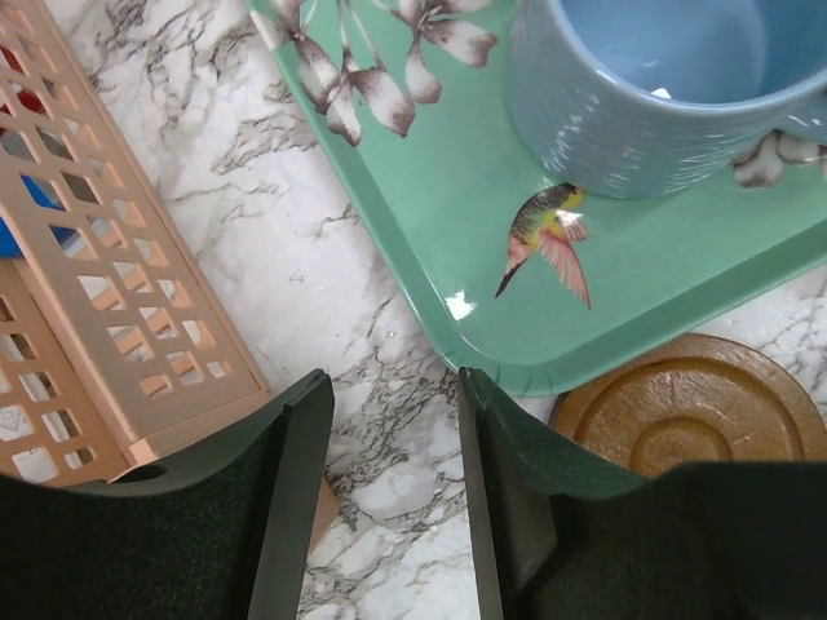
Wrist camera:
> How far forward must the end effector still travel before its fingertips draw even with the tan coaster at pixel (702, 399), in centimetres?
2.3 centimetres
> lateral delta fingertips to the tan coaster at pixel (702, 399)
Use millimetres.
right 123 millimetres
